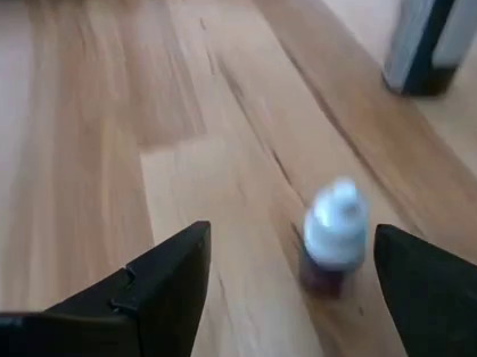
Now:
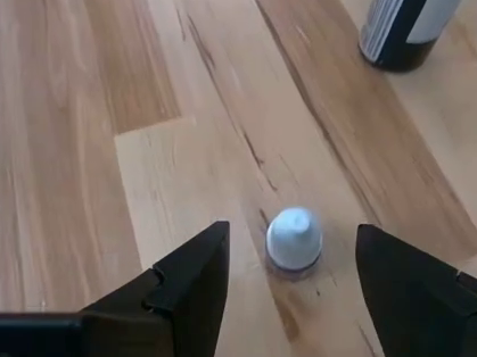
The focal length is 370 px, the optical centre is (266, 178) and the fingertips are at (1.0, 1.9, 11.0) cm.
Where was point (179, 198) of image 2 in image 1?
[203, 209]
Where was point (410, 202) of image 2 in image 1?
[454, 217]
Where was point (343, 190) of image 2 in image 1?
[379, 204]
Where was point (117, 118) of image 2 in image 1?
[145, 137]
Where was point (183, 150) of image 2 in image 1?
[210, 165]
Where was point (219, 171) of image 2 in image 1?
[247, 185]
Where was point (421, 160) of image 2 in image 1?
[461, 178]
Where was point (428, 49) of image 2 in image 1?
[450, 78]
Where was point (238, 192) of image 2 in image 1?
[267, 205]
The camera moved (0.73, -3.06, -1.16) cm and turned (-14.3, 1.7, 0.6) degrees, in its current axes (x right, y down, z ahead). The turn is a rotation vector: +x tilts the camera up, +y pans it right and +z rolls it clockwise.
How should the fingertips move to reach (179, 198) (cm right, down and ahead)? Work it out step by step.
Match in image 1: (203, 209)
Lens distortion: small
Corrected for the turn = (203, 209) rotated by (14.3, -1.7, -0.6) degrees = (191, 117)
Shift in y = 117 - 198 = -81 px
Pixels from centre = 117 - 178 = -61 px
Depth = (focal length · move down - pixels from centre · move ahead) / shift = (370 · (-3.06) - (-61) · (-1.16)) / (-81) = (-1132.2 - 70.76) / (-81) = -1202.96 / (-81) = 14.9 cm
Right of the camera = (x - centre x) · depth / focal length = (179 - 266) · 14.9 / 370 = -3.5 cm
Down from the camera = (y - centre y) · depth / focal length = (198 - 178) · 14.9 / 370 = 0.8 cm
From the fingertips = (right, down, depth) - fingertips = (-3.5, 0.8, 14.9) - (1.0, 1.9, 11.0) = (-4.5, -1.1, 3.9) cm
If I closed now, would that point be between the fingertips? no
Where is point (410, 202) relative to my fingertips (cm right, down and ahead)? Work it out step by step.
Match in image 1: (454, 217)
Lens distortion: small
Corrected for the turn = (454, 217) rotated by (14.3, -1.7, -0.6) degrees = (441, 122)
Shift in y = 122 - 202 = -80 px
Pixels from centre = 122 - 178 = -56 px
Depth = (focal length · move down - pixels from centre · move ahead) / shift = (370 · (-3.06) - (-56) · (-1.16)) / (-80) = (-1132.2 - 64.96) / (-80) = -1197.16 / (-80) = 15.0 cm
Right of the camera = (x - centre x) · depth / focal length = (410 - 266) · 15.0 / 370 = 5.8 cm
Down from the camera = (y - centre y) · depth / focal length = (202 - 178) · 15.0 / 370 = 1.0 cm
From the fingertips = (right, down, depth) - fingertips = (5.8, 1.0, 15.0) - (1.0, 1.9, 11.0) = (4.8, -0.9, 4.0) cm
If I closed now, would that point be between the fingertips? no
